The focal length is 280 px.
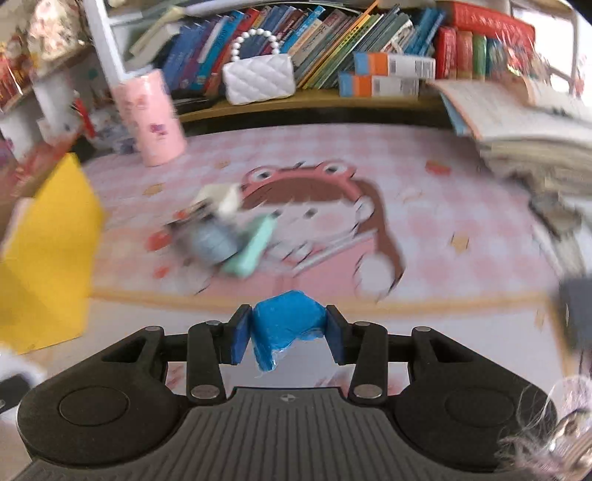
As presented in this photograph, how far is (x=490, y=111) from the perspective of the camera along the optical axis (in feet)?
0.774

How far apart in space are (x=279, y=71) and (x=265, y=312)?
44.3 centimetres

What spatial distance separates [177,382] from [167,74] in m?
0.598

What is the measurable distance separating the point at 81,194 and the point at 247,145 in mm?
266

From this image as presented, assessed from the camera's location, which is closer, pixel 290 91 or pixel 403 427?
pixel 403 427

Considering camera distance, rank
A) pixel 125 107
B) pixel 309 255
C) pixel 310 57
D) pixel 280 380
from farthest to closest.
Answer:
pixel 310 57 > pixel 125 107 > pixel 309 255 > pixel 280 380

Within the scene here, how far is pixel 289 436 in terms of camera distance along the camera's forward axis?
43mm

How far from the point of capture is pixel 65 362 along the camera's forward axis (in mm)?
195

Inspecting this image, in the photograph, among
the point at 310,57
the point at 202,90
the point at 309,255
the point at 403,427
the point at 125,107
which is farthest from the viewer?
the point at 202,90

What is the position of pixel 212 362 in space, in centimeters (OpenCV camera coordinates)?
(-2.0, 3.2, 6.9)

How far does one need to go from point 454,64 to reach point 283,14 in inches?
13.76

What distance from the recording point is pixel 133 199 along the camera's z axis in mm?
370

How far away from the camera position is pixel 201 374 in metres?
0.063

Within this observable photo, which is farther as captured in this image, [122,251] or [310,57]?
[310,57]

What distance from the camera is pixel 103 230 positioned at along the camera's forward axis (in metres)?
0.330

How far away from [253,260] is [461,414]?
0.685 feet

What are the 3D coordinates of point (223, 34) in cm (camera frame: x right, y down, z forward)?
(-12.2, -41.1, 41.2)

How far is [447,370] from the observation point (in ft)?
0.190

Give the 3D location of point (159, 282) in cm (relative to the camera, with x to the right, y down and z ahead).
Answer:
(-12.6, 3.6, 25.2)

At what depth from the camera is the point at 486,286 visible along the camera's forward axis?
19.4 centimetres

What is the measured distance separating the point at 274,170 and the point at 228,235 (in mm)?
164

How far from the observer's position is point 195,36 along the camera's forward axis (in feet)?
1.371

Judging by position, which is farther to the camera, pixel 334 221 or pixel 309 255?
pixel 334 221
